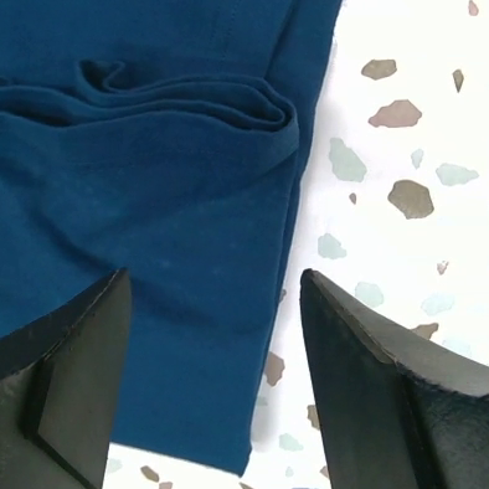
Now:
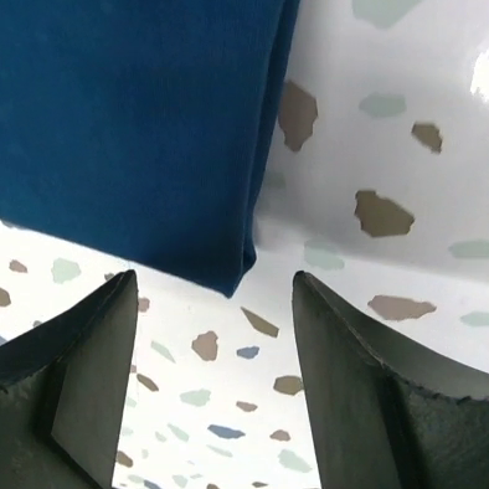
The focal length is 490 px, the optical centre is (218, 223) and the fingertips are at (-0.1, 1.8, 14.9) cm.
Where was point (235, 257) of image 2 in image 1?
[240, 440]
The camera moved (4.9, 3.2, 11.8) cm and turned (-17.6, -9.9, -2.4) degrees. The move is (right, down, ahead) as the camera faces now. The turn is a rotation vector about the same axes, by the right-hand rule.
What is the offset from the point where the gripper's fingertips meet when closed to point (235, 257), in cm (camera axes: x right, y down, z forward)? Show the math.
Match in image 1: (240, 440)
Lens distortion: small
Without the rotation = (240, 440) rotated by (17.6, 9.9, 2.4) degrees = (316, 282)
Parallax in x = 316 − 235 = 81 px
Pixels from centre = 316 − 218 = 98 px
Depth = (focal length × move right − pixels from centre × move ahead) / parallax = (490 × 4.9 − 98 × 11.8) / 81 = (2401 − 1156.4) / 81 = 1244.6 / 81 = 15.4 cm
Right of the camera = (x − centre x) × depth / focal length = (235 − 218) × 15.4 / 490 = 0.5 cm
Down from the camera = (y − centre y) × depth / focal length = (257 − 223) × 15.4 / 490 = 1.1 cm
Offset = (right, down, depth) − fingertips = (0.5, 1.1, 15.4) − (-0.1, 1.8, 14.9) = (0.6, -0.7, 0.5) cm
Would the fingertips close on that exact spot? maybe
